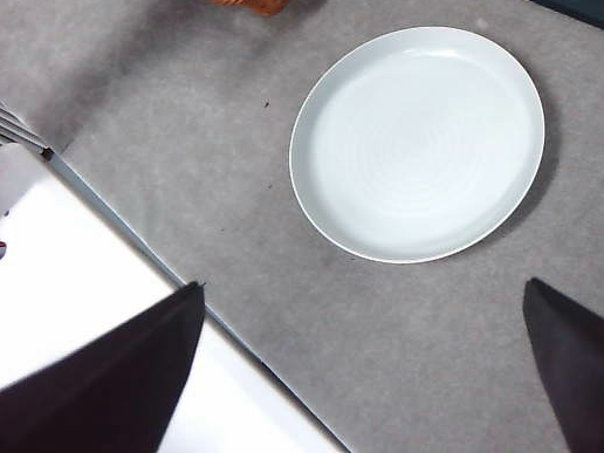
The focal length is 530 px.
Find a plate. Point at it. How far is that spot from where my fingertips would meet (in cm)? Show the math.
Where the fingertips would meet: at (368, 297), depth: about 12.3 cm
Plate: at (418, 142), depth: about 38.9 cm
Ahead = object depth - fingertip depth = 38.9 - 12.3 = 26.6 cm
Right of the fingertips: about 3.9 cm
Down from the fingertips: about -5.1 cm
Distance = sqrt(ahead^2 + right^2 + down^2) = sqrt(26.6^2 + 3.9^2 + (-5.1)^2) = 27.4 cm
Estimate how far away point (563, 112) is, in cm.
36.6
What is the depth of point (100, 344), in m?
0.09
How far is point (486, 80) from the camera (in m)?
0.39
